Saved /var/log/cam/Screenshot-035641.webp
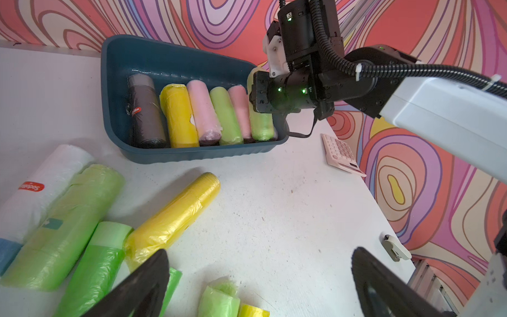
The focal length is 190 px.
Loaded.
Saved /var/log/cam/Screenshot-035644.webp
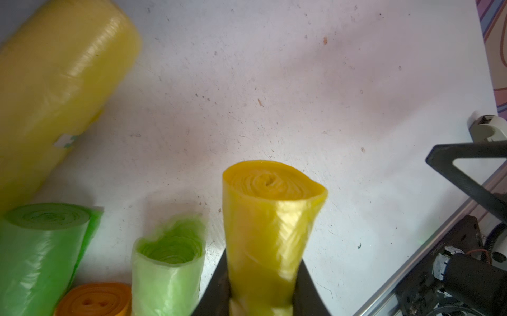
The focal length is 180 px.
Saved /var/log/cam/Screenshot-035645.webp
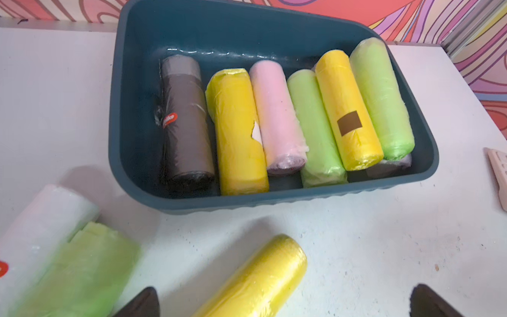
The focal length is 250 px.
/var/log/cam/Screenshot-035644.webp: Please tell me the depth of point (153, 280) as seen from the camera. 121 millimeters
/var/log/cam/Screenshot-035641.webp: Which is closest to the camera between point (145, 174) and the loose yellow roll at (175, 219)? the loose yellow roll at (175, 219)
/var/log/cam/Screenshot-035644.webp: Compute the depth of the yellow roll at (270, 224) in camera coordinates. 58 millimeters
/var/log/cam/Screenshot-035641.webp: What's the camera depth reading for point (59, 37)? 371 millimeters
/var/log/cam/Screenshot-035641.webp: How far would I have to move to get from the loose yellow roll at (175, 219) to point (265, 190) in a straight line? 206 millimeters
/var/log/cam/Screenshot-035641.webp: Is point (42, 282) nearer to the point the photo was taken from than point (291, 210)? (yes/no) yes
